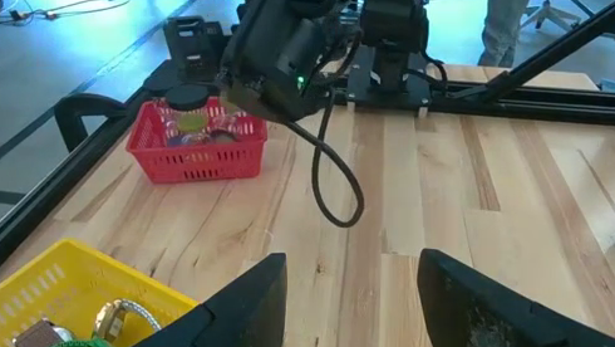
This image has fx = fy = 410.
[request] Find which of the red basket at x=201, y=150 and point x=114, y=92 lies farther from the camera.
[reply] point x=114, y=92
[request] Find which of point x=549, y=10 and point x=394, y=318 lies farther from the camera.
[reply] point x=549, y=10
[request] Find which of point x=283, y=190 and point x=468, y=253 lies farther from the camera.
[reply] point x=283, y=190
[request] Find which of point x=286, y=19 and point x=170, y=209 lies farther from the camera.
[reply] point x=170, y=209
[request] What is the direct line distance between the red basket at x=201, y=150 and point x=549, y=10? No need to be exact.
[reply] 374 cm
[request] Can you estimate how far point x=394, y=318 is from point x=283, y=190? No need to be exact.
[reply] 20 cm
